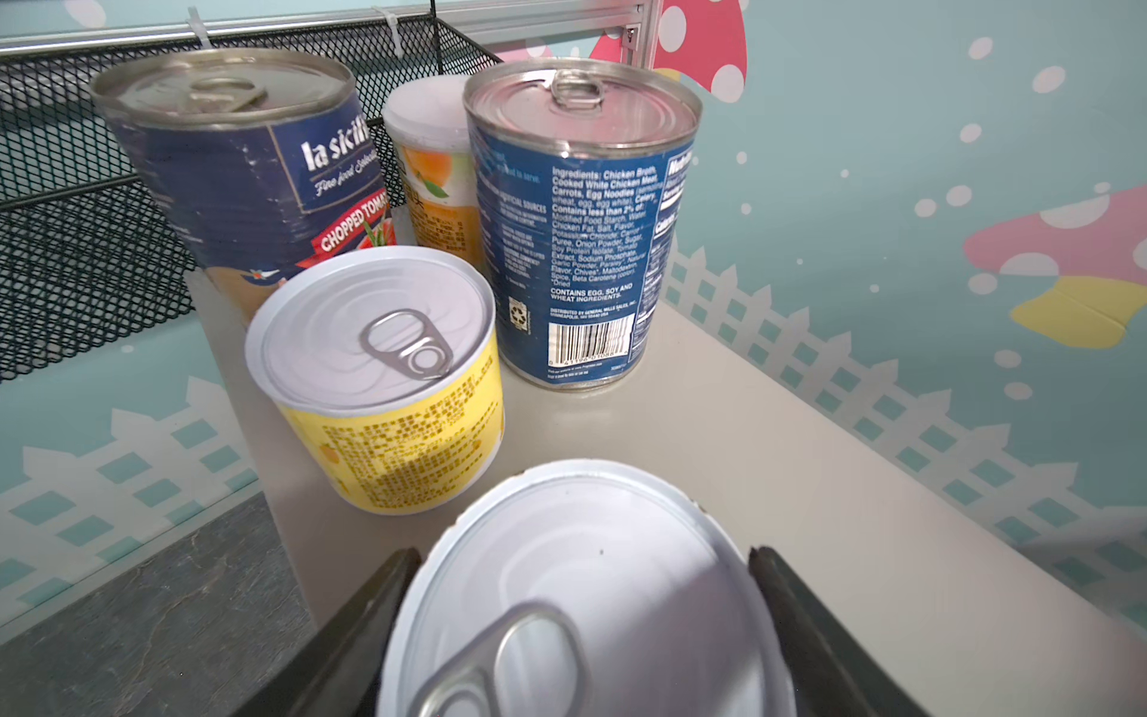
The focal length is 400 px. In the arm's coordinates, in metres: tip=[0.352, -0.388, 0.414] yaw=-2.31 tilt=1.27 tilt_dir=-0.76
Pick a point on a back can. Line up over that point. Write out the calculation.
Back can: pixel (428, 156)
Where the gripper would land: (577, 577)
Offset right in the image ≈ -0.070 m
Offset up in the image ≈ 0.157 m
Image right, in the arm's axes = (cos(yaw), sin(yaw)) = (cos(-2.31), sin(-2.31)) = (-0.674, -0.739)
Image up, in the arm's axes = (-sin(yaw), cos(yaw)) = (0.739, -0.674)
Move = offset right × image right + offset up × image up = -0.070 × (-0.674, -0.739) + 0.157 × (0.739, -0.674) = (0.163, -0.054) m
Goal = tip + move = (0.352, -0.388) + (0.163, -0.054) = (0.515, -0.442) m
Length of the move = √(0.163² + (-0.054)²) = 0.172 m
Lined up already (within 0.02 m)? 0.172 ≥ 0.02, so no
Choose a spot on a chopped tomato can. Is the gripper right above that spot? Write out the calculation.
Chopped tomato can: pixel (248, 180)
Where the gripper would land: (577, 577)
Offset right in the image ≈ -0.110 m
Offset up in the image ≈ 0.097 m
Image right, in the arm's axes = (cos(yaw), sin(yaw)) = (cos(-2.31), sin(-2.31)) = (-0.674, -0.739)
Image up, in the arm's axes = (-sin(yaw), cos(yaw)) = (0.739, -0.674)
Move = offset right × image right + offset up × image up = -0.110 × (-0.674, -0.739) + 0.097 × (0.739, -0.674) = (0.146, 0.016) m
Goal = tip + move = (0.352, -0.388) + (0.146, 0.016) = (0.498, -0.372) m
Length of the move = √(0.146² + 0.016²) = 0.147 m
Lined up (within 0.02 m)? 0.147 ≥ 0.02, so no
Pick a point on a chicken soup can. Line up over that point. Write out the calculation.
Chicken soup can: pixel (577, 236)
Where the gripper would land: (577, 577)
Offset right in the image ≈ -0.002 m
Offset up in the image ≈ 0.089 m
Image right, in the arm's axes = (cos(yaw), sin(yaw)) = (cos(-2.31), sin(-2.31)) = (-0.674, -0.739)
Image up, in the arm's axes = (-sin(yaw), cos(yaw)) = (0.739, -0.674)
Move = offset right × image right + offset up × image up = -0.002 × (-0.674, -0.739) + 0.089 × (0.739, -0.674) = (0.067, -0.059) m
Goal = tip + move = (0.352, -0.388) + (0.067, -0.059) = (0.419, -0.447) m
Length of the move = √(0.067² + (-0.059)²) = 0.089 m
Lined up already (within 0.02 m)? 0.089 ≥ 0.02, so no
